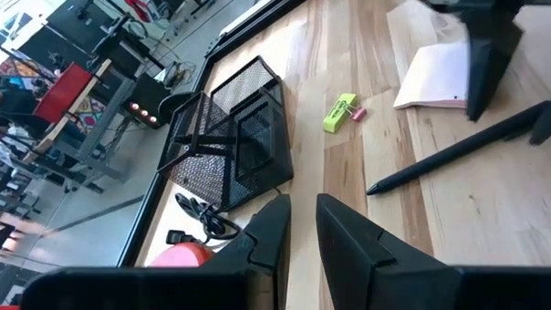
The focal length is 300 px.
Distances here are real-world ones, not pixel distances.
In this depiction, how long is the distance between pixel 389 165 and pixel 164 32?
6.010 meters

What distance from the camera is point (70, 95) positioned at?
3207 millimetres

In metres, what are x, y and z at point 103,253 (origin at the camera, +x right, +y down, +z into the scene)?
(-1.540, 0.879, 2.643)

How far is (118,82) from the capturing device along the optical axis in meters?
3.768

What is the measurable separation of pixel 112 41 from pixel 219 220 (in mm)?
4531

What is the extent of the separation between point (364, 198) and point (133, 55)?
4814 mm

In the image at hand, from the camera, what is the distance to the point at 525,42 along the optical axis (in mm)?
233

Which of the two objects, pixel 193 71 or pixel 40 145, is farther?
pixel 193 71

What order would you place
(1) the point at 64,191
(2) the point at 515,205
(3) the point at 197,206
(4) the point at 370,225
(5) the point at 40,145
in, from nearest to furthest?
(4) the point at 370,225 < (2) the point at 515,205 < (3) the point at 197,206 < (5) the point at 40,145 < (1) the point at 64,191

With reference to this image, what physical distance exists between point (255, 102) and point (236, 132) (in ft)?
0.150

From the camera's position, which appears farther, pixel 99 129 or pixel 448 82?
pixel 99 129

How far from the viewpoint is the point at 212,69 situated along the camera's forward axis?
709 mm

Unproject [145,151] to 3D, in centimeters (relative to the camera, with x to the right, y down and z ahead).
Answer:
(-148.6, -3.6, 339.8)

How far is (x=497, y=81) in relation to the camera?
0.663ft

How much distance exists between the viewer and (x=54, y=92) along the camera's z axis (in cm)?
310.0

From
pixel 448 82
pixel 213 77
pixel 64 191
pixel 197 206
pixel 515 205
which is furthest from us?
pixel 64 191

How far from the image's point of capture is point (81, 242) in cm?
309.8

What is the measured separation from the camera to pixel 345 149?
296mm

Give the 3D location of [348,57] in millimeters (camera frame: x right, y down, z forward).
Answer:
(94, -125, 380)

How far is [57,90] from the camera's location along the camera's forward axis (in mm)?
3132

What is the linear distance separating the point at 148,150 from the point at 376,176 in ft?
11.318

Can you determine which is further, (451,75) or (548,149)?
(451,75)

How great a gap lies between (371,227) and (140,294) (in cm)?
5.8
